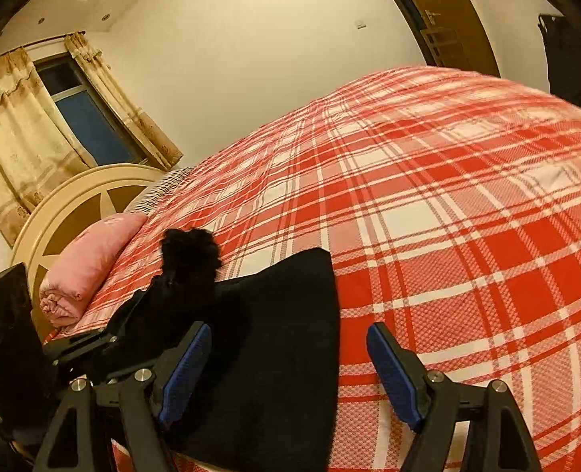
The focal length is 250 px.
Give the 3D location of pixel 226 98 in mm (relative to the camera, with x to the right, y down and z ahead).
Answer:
(-572, -1274, 1944)

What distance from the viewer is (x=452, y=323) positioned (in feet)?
0.372

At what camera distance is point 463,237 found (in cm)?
15.1

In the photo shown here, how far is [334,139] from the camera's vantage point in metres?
0.448

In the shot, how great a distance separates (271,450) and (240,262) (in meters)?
0.211

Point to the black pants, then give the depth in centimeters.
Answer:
[280,367], 14.8 centimeters

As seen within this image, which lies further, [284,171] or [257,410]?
[284,171]

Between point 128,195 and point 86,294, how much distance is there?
3.307 ft

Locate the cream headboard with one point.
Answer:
(81,195)

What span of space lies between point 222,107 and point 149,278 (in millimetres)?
2047

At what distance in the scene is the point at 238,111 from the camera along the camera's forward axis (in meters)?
2.015

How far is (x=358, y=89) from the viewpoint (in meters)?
0.867

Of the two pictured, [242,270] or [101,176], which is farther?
[101,176]

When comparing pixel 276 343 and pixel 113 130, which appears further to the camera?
pixel 113 130

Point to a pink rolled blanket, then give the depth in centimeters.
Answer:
(88,264), 64.2 centimeters

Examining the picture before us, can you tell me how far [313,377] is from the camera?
13.3 centimetres

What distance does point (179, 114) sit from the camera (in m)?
2.019

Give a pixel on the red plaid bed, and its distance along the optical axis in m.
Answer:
(464, 223), 0.159 m

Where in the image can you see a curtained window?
[84,116]

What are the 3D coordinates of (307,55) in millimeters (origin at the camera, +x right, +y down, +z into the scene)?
(150, -1559, 1682)

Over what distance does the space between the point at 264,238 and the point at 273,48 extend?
212.7cm

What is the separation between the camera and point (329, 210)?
0.881ft
